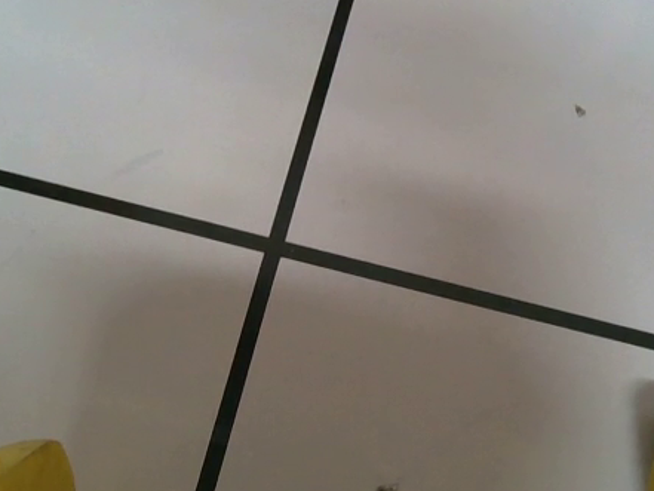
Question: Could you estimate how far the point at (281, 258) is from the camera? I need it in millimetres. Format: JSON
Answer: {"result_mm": 138}

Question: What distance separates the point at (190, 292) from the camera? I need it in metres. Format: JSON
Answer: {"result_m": 0.135}

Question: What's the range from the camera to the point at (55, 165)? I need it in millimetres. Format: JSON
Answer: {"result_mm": 143}

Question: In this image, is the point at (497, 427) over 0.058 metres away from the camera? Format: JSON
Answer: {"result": true}

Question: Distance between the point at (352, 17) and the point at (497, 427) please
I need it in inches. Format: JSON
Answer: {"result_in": 4.4}

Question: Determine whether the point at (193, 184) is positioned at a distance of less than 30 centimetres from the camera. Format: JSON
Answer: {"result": true}

